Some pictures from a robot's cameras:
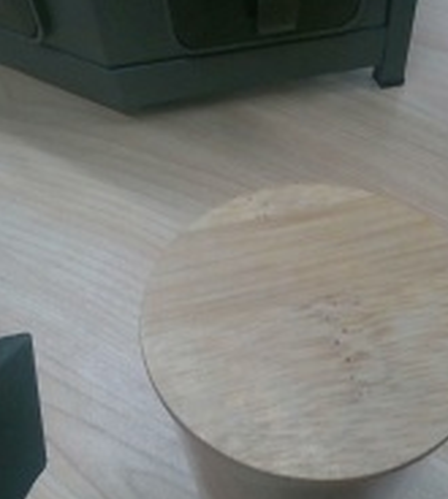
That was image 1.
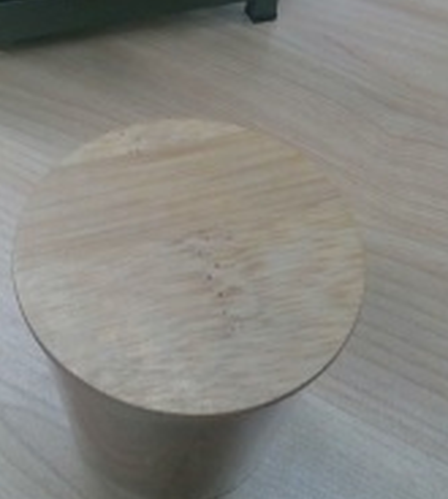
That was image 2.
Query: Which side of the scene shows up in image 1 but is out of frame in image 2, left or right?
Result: left
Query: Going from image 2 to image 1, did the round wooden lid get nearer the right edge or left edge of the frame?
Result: right edge
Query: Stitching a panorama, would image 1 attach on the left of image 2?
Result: yes
